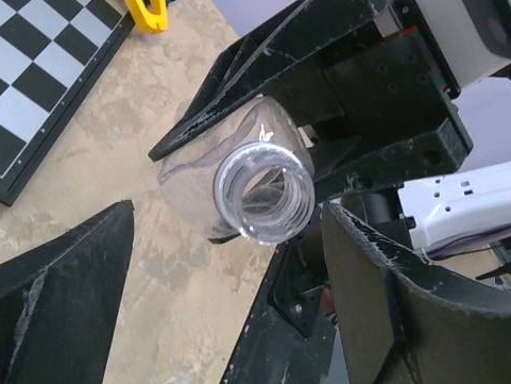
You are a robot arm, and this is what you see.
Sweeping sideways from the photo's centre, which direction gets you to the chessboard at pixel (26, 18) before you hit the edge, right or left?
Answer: left
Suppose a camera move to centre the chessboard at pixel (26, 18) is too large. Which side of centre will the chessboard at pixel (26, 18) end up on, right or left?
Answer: right
